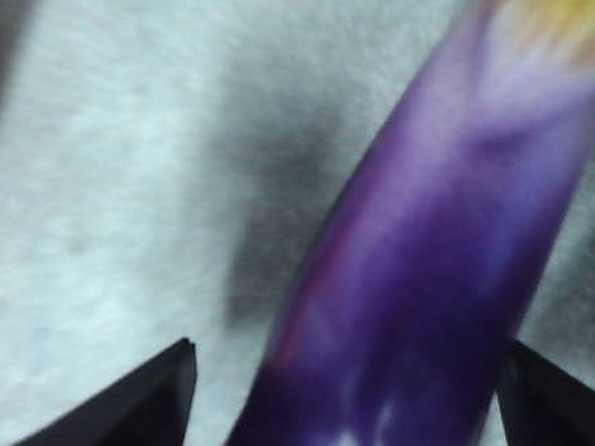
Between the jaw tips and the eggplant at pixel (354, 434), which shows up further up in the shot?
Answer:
the jaw tips
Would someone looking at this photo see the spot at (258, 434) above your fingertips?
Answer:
no
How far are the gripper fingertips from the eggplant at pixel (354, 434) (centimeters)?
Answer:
3.1 cm
